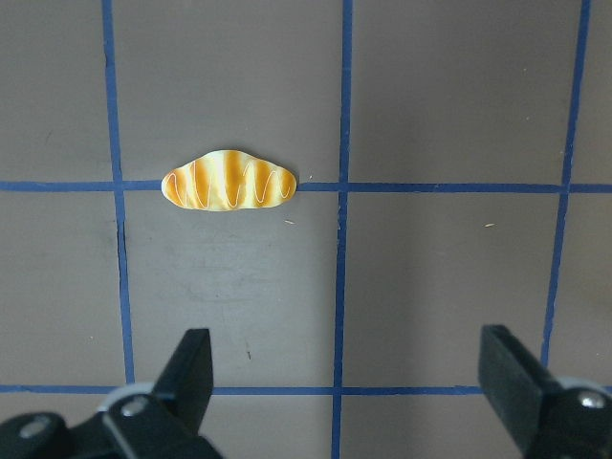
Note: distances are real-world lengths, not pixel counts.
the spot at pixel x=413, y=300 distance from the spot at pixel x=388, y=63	25.8 centimeters.
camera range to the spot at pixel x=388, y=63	45.9 centimeters.
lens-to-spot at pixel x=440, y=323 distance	51.3 centimeters.
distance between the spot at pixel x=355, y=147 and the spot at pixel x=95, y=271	31.6 centimeters.
